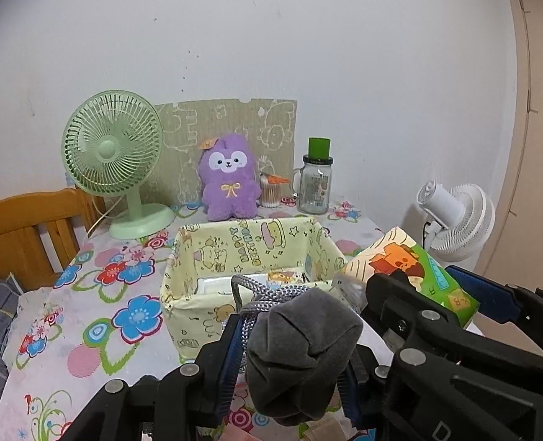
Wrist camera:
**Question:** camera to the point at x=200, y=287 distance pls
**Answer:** About 361 millimetres.

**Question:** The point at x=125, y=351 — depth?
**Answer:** The depth is 252 millimetres.

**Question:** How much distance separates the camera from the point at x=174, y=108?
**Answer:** Estimated at 597 millimetres.

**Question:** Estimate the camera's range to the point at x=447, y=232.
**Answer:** About 695 millimetres from the camera.

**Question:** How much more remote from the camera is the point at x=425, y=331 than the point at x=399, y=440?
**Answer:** Looks like 24 millimetres.

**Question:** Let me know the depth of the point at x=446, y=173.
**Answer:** 833 millimetres or so.

